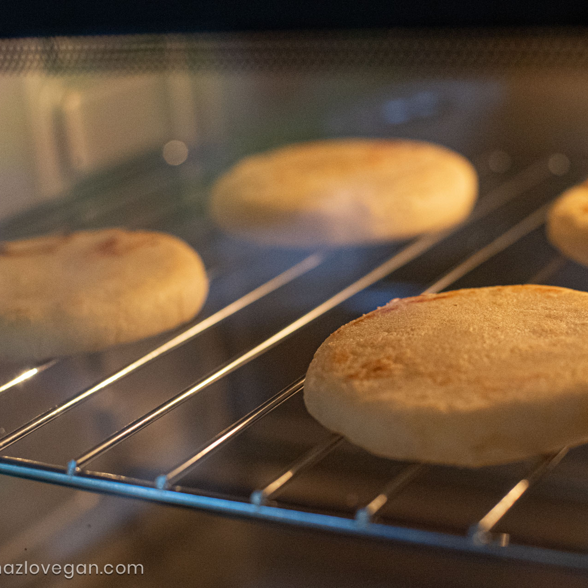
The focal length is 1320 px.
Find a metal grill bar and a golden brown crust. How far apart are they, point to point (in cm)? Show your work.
Metal grill bar: at (310, 315), depth ≈ 38.9 cm
Golden brown crust: at (492, 373), depth ≈ 30.8 cm
Gap in the image plane ≈ 4.7 cm
Depth gap = 38.9 - 30.8 = 8.1 cm
Distance = √(gap in the image plane² + depth gap²) = √(4.7² + 8.1²) = 9.4 cm
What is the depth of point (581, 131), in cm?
47.7
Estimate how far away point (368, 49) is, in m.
0.352
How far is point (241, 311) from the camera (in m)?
0.414
